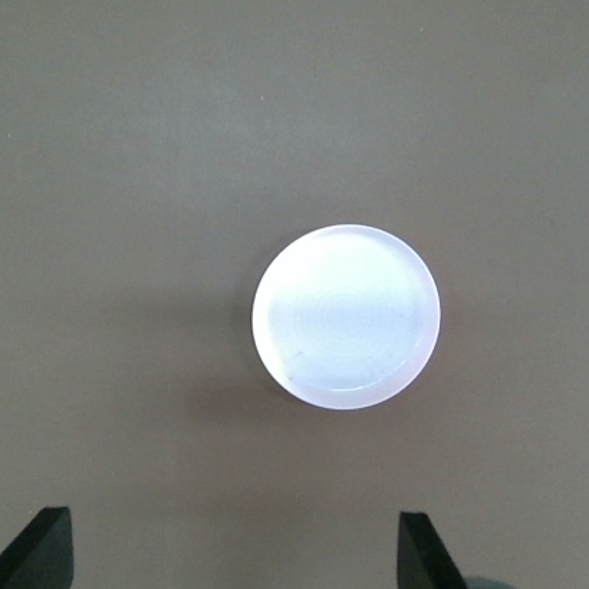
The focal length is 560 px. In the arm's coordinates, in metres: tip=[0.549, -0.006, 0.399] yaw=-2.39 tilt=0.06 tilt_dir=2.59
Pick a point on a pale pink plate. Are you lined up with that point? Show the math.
Pale pink plate: at (348, 315)
Spot straight below the gripper: (255, 316)
Offset right in the picture: about 0.093 m
Offset up in the picture: about -0.002 m
Picture right, in the arm's axes = (cos(yaw), sin(yaw)) = (cos(-2.39), sin(-2.39)) = (-0.731, -0.683)
Picture up, in the arm's axes = (-sin(yaw), cos(yaw)) = (0.683, -0.731)
Move = offset right * picture right + offset up * picture up = 0.093 * (-0.731, -0.683) + (-0.002) * (0.683, -0.731) = (-0.069, -0.062) m
New position = tip + move = (0.549, -0.006) + (-0.069, -0.062) = (0.480, -0.068) m
Distance to move = sqrt((-0.069)^2 + (-0.062)^2) = 0.093 m
Lined up (within 0.02 m)? 0.093 >= 0.02, so no
